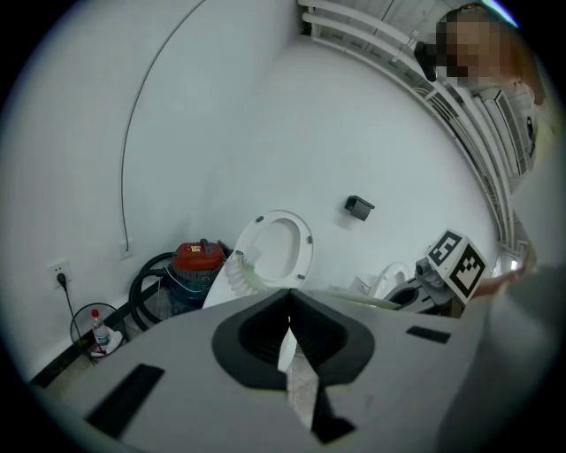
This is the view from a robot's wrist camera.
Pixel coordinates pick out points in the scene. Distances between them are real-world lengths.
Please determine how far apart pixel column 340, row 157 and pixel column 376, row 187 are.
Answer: About 14.8 inches apart.
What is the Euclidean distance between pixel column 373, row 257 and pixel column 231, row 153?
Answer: It's about 56.6 inches.
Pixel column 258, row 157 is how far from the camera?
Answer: Somewhere near 35.7 inches.
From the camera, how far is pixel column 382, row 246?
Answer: Close to 39.3 inches.
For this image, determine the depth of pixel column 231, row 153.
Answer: 35.5 inches from the camera.
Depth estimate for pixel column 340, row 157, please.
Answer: It's about 35.4 inches away.
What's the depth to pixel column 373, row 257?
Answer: Depth: 39.8 inches.
